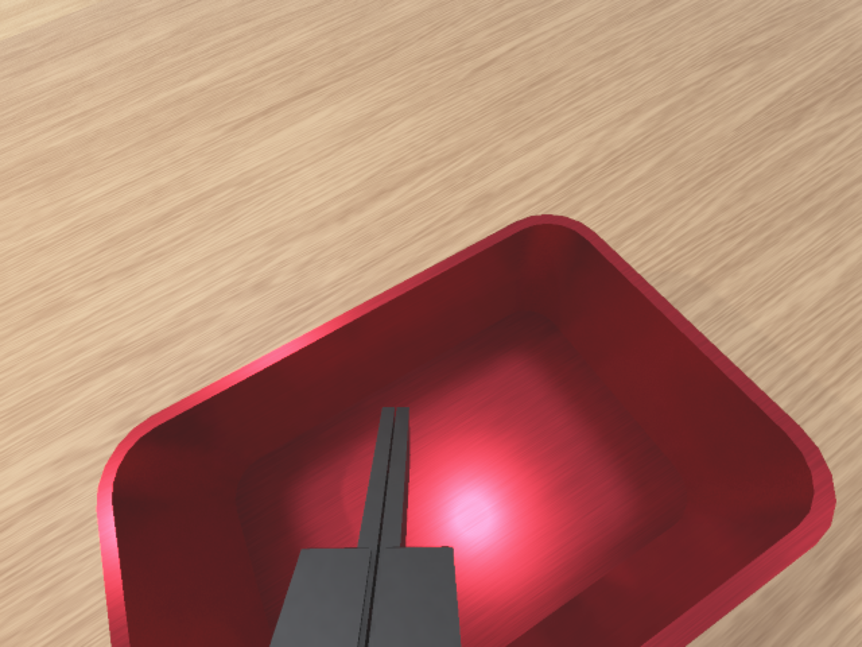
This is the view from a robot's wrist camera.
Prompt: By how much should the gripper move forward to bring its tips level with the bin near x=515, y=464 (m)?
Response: 0.040 m.

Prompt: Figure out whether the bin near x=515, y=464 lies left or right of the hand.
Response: Right.

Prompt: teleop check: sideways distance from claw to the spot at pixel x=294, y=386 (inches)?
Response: 1.8 in to the left.

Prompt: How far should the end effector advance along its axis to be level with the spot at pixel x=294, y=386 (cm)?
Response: 3.5 cm.

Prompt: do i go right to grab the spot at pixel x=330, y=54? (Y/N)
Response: N.

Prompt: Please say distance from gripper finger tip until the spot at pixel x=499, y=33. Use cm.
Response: 39.8 cm.

